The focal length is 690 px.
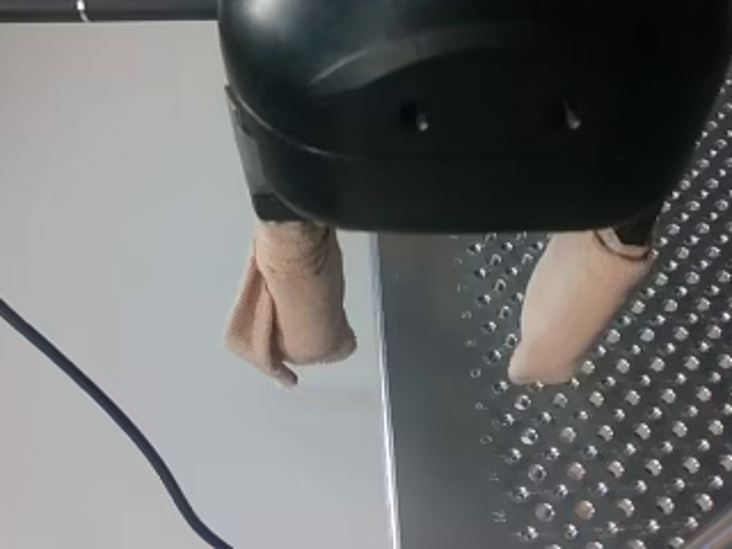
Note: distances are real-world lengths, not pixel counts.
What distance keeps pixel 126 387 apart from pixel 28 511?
0.252ft

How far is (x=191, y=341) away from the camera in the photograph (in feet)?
1.35

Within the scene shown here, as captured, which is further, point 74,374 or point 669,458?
point 669,458

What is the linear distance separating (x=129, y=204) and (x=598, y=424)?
338 millimetres

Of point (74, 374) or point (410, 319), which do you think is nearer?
point (74, 374)

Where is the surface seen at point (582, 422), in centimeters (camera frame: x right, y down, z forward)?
(11.6, 7.9, 36.8)

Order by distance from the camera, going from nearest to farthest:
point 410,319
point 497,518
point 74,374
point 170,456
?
1. point 74,374
2. point 497,518
3. point 170,456
4. point 410,319

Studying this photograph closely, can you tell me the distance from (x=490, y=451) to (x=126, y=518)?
18.8 cm

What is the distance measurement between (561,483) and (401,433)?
0.281ft

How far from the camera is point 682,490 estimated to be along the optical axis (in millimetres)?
346

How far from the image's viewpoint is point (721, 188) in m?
0.47

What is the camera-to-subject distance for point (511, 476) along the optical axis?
350 millimetres

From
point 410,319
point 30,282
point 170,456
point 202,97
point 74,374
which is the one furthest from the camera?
point 202,97

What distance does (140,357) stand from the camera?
405 mm

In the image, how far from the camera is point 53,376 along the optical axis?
1.323 ft

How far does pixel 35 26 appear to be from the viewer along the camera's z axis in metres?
0.64

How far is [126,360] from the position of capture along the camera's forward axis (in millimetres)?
405

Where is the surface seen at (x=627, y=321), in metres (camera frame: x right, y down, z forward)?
(0.156, 0.028, 0.408)

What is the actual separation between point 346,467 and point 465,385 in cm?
8.0

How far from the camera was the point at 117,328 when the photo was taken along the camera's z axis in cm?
42.0

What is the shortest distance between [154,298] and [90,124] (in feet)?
0.64

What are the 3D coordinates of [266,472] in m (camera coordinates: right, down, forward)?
(-0.051, 0.101, 0.356)

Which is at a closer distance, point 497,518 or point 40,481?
point 497,518
